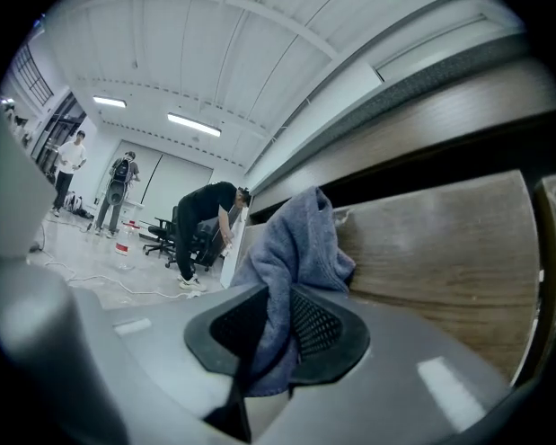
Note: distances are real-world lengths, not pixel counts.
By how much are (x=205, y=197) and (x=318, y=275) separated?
54.03 inches

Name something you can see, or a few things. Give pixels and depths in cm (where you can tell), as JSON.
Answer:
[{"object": "door", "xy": [439, 253]}, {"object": "cloth", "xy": [291, 253], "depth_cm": 10.5}]

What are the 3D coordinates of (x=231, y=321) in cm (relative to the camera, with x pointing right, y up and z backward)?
(-2.6, -5.5, -6.4)

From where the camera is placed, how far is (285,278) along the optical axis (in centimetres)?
10.2

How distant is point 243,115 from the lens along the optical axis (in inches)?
81.70

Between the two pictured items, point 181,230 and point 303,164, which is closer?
point 303,164

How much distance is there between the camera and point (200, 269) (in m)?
1.937

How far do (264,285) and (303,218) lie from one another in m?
0.060

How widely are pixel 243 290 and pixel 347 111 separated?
168mm

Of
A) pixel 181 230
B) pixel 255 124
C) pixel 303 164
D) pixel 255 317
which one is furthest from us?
pixel 255 124

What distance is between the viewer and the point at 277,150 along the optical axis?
2092mm

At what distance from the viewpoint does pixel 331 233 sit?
0.318 ft

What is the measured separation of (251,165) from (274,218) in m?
3.738

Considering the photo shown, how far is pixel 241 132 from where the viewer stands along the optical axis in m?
2.449

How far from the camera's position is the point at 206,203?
122.5 cm

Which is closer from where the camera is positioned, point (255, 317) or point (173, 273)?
point (255, 317)

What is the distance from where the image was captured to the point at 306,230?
10.0 cm

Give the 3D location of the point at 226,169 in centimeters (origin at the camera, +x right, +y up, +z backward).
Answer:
(-147.2, 150.7, -357.7)
